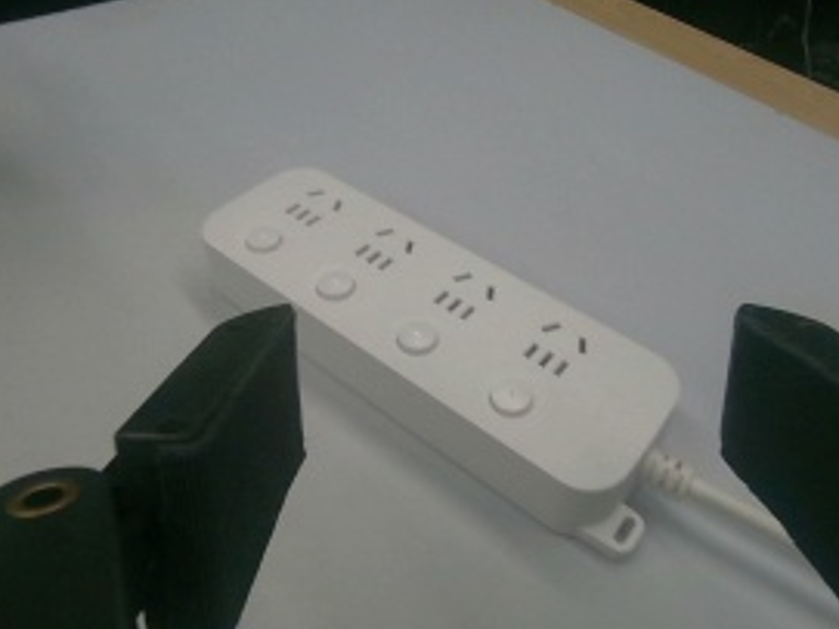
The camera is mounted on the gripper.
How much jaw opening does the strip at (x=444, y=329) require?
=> 7 cm
